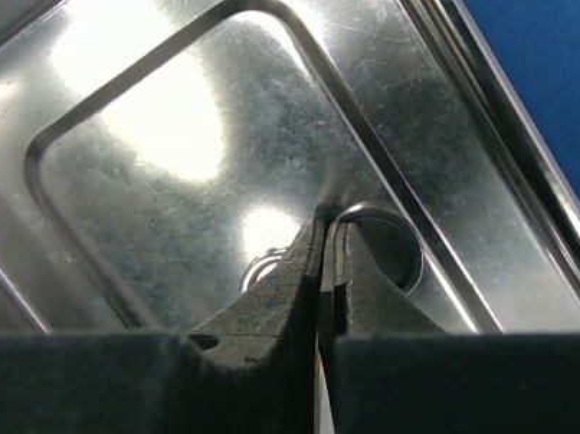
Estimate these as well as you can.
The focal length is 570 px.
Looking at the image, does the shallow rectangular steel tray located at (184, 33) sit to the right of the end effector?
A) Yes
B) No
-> B
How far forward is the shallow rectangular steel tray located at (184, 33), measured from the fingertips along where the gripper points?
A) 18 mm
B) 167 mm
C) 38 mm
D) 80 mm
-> C
